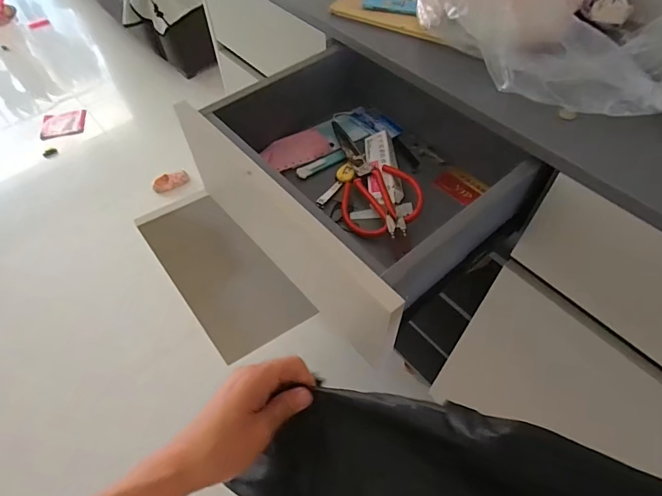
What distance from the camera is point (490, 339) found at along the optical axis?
0.82 meters

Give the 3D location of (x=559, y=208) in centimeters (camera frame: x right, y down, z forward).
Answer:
(45.3, -7.8, 80.2)

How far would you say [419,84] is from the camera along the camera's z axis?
55.8cm

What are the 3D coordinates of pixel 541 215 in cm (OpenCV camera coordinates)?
(43.4, -6.7, 83.7)

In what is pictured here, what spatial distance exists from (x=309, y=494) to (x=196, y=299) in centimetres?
55.0

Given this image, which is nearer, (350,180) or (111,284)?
(350,180)

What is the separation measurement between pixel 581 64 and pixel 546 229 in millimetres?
437

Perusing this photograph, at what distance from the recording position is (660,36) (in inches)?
18.83

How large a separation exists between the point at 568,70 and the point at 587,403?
517 millimetres

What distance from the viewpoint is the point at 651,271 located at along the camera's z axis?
2.146 feet

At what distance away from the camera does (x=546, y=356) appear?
733 millimetres

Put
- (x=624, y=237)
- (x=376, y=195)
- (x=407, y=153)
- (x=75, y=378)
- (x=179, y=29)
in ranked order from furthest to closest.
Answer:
1. (x=179, y=29)
2. (x=75, y=378)
3. (x=624, y=237)
4. (x=407, y=153)
5. (x=376, y=195)

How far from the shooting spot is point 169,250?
72.6cm

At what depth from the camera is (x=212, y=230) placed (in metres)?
0.74

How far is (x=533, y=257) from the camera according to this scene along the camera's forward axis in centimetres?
85.5

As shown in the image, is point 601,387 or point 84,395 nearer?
point 601,387

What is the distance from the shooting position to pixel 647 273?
0.66 meters

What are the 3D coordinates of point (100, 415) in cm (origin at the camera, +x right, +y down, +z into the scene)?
(-87.8, 63.9, 156.0)

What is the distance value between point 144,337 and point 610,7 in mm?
1607

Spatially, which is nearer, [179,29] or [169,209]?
[169,209]

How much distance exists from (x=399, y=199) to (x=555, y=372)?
437mm

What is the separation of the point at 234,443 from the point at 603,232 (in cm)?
73.6

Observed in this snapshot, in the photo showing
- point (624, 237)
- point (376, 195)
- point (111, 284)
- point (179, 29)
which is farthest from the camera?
point (179, 29)
